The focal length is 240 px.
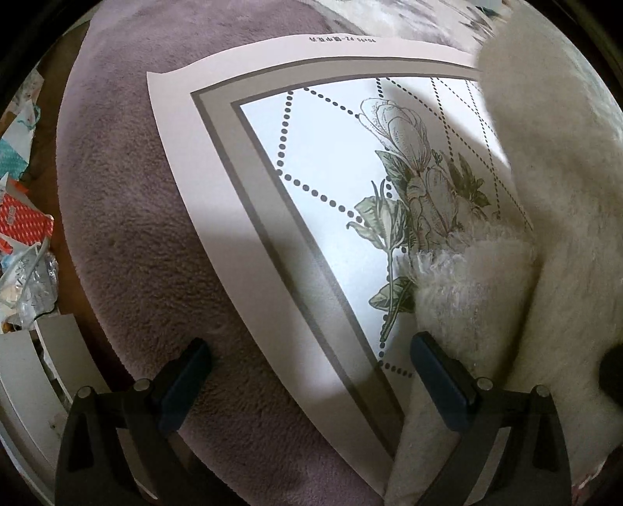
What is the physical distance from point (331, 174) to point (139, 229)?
0.330ft

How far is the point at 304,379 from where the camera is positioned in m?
0.108

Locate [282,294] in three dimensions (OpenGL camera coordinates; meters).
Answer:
(-0.015, -0.013, -0.107)

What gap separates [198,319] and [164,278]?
2.5cm

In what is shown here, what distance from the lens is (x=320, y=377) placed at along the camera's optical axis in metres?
0.110

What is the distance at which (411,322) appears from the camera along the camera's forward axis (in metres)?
0.127

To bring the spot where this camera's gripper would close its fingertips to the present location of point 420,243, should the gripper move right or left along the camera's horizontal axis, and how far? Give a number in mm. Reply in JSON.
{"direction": "right", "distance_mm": 63}

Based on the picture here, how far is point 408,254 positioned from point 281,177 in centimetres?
8.0

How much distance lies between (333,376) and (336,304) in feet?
0.124

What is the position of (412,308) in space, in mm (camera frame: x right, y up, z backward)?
(56, -24, -126)

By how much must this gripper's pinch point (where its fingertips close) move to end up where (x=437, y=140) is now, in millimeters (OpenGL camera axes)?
(92, 128, -12)

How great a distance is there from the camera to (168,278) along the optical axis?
0.314 feet

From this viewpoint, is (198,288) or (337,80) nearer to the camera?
(198,288)

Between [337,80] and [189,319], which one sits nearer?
[189,319]

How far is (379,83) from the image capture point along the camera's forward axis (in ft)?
0.429

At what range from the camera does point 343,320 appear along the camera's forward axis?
115 mm

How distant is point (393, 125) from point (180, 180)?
131 mm

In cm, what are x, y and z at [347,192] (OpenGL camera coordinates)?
(1.7, 3.7, -11.8)

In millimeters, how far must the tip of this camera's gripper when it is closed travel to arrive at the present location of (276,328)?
31

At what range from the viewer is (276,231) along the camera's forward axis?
4.23 inches

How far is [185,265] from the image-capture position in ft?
0.321

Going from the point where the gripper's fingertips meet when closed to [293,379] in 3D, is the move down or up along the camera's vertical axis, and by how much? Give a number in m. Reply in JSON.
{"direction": "down", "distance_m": 0.021}

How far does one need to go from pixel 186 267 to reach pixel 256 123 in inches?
3.17

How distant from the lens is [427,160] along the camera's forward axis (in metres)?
0.138
